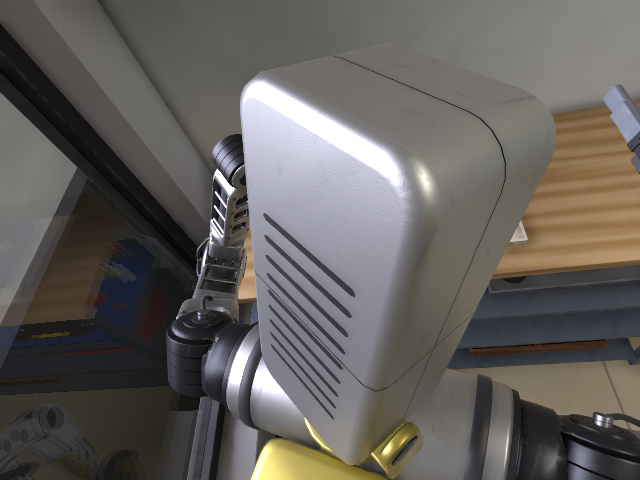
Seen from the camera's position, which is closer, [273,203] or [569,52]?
[273,203]

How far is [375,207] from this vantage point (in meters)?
0.141

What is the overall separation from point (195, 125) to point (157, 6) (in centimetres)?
31.4

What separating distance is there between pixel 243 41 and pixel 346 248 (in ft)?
2.890

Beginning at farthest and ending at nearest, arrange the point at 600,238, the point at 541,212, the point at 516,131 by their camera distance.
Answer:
the point at 541,212 > the point at 600,238 > the point at 516,131

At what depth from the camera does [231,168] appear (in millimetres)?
548

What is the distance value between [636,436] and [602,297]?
806 mm

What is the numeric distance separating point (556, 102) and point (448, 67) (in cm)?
104.1

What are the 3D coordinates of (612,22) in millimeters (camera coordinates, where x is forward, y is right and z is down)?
(857, 634, -472)

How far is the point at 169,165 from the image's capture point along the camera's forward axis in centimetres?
102.2

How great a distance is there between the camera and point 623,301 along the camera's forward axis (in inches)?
39.65

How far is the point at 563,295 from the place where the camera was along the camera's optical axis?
3.442 ft

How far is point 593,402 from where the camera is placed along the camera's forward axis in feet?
4.426

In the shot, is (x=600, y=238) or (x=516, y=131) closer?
(x=516, y=131)

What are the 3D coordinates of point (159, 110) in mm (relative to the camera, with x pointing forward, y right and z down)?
(1008, -409, -330)

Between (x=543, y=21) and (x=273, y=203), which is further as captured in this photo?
(x=543, y=21)

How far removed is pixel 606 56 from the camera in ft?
3.023

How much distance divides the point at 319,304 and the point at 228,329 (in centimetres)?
31.2

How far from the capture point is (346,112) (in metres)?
0.145

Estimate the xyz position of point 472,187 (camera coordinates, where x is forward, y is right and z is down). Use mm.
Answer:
(138, 53, -18)

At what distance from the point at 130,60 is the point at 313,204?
0.948 m

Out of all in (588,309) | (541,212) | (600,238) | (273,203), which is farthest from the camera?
(588,309)

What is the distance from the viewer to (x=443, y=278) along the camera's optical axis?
16.5 cm
